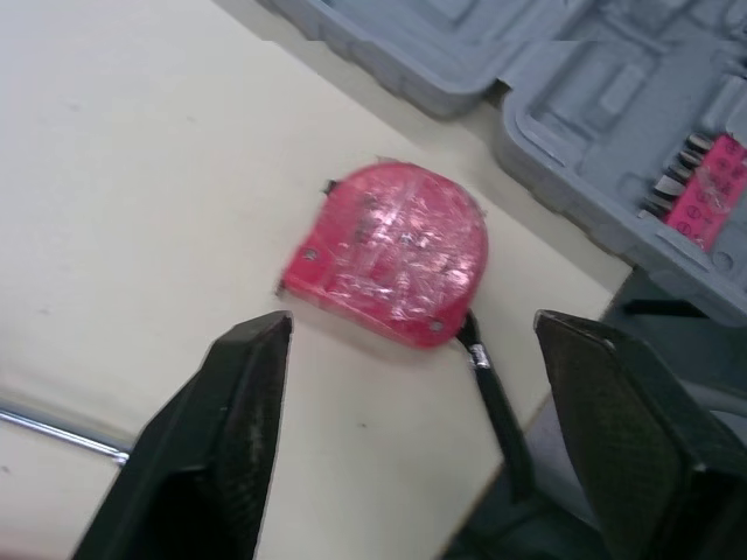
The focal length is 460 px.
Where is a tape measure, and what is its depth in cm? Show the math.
Position in the image: (392, 250)
Opposite edges: (319, 214), (477, 285)
Size in pixels = √((477 − 319)² + (285 − 214)²) = 173 px
True size ≈ 5.5 cm
Distance = focal length × true size / size in pixels = 460 × 5.5 / 173 = 14.6 cm
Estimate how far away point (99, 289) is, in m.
0.150
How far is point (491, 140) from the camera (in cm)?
17.4
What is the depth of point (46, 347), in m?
0.145
